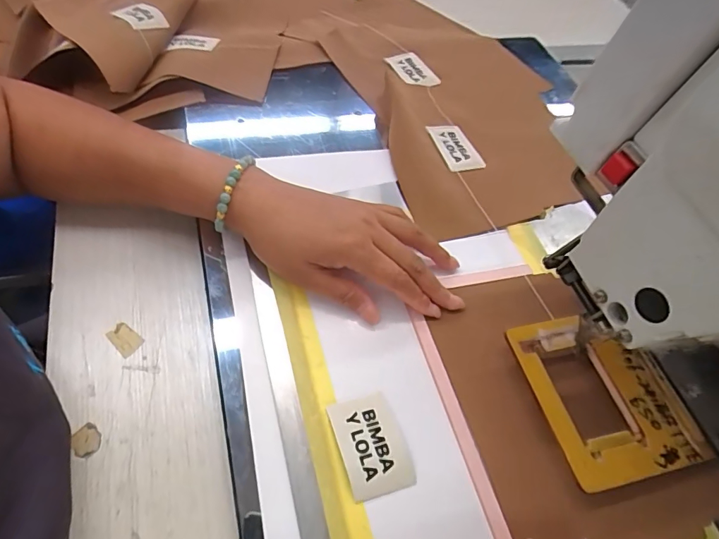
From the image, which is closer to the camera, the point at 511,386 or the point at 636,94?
the point at 636,94

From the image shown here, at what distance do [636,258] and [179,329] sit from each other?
0.289 metres

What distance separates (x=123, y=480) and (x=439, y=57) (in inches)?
20.91

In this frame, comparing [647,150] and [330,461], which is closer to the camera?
[647,150]

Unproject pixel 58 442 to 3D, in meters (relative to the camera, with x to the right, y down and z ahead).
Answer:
(-0.175, 0.101, 0.232)

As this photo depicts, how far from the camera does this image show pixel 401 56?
49.0cm

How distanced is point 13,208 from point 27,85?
25.1 cm

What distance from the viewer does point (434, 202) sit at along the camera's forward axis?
400mm

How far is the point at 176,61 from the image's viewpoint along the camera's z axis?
43.6 cm

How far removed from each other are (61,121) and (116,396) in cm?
20.7

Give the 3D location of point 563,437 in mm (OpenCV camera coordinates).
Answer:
(126, 105, 284)

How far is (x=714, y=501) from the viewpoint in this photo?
0.298 metres

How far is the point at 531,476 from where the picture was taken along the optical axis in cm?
28.5

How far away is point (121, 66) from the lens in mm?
427

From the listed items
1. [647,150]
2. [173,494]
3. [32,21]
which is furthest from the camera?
[32,21]

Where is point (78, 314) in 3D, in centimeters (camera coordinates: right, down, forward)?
(-20.7, 3.3, 29.5)

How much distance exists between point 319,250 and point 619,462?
22.6cm

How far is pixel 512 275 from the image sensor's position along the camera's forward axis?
1.196ft

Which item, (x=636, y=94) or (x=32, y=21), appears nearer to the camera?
(x=636, y=94)

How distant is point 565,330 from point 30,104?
42.8cm

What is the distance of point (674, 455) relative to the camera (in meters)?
0.286

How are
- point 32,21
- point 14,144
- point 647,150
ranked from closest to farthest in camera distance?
point 647,150
point 14,144
point 32,21

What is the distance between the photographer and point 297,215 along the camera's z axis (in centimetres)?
29.4
